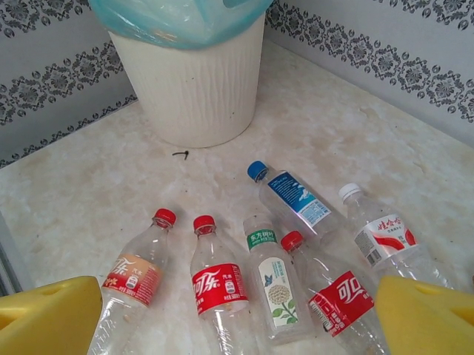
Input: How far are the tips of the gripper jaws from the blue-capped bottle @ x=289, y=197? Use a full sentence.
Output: Distance from the claw tips to the blue-capped bottle @ x=289, y=197 is estimated at 0.328 m.
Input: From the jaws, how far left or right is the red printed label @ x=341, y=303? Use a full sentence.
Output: Centering the tool tip on the red printed label @ x=341, y=303 calls for a sideways translation of 0.117 m right.
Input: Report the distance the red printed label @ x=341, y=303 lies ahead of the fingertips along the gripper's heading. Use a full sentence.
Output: In the pointing direction, the distance still to close between the jaws and the red printed label @ x=341, y=303 is 0.162 m.
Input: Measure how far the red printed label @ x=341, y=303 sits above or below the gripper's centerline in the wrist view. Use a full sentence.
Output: The gripper's vertical error to the red printed label @ x=341, y=303, expressed in its own frame, is 0.192 m down.
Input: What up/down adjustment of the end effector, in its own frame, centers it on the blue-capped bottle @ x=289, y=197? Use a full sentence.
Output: For the arm to point straight at the blue-capped bottle @ x=289, y=197, its up/down shift in gripper coordinates is 0.129 m down.
